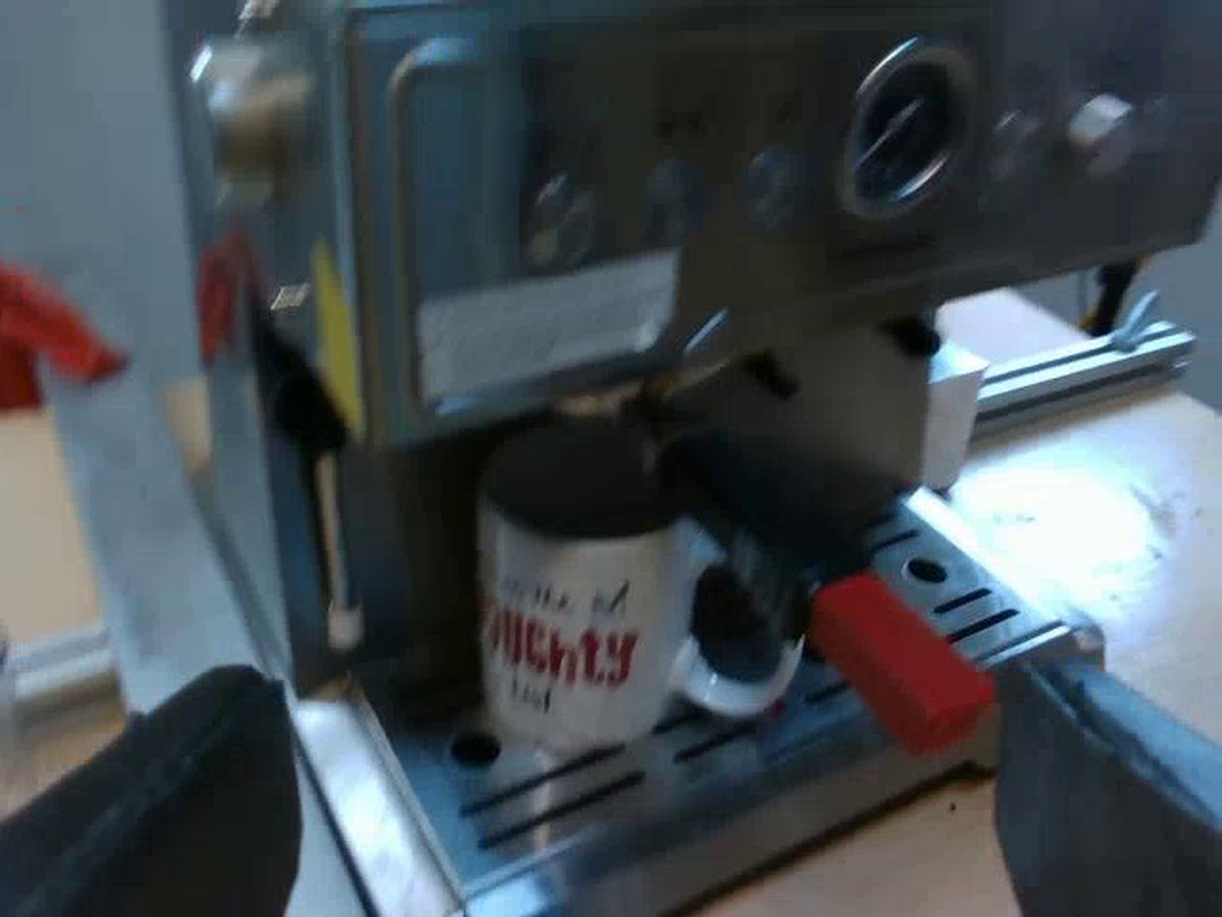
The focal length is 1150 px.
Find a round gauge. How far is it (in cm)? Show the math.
Position in the image: (907, 130)
Edge pixels: (889, 214), (929, 45)
Size in pixels = √((929 - 889)² + (214 - 45)²) = 174 px
Actual size ≈ 4.4 cm
Depth = focal length × actual size / size in pixels = 1150 × 4.4 / 174 = 29.1 cm
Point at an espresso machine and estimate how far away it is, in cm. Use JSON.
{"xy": [631, 209], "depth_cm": 27.9}
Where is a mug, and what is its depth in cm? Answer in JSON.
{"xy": [564, 612], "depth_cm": 38.9}
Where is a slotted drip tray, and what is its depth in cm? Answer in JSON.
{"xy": [631, 803], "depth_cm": 40.6}
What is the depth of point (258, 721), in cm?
10.9
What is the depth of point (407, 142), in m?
0.243
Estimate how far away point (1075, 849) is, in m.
0.102
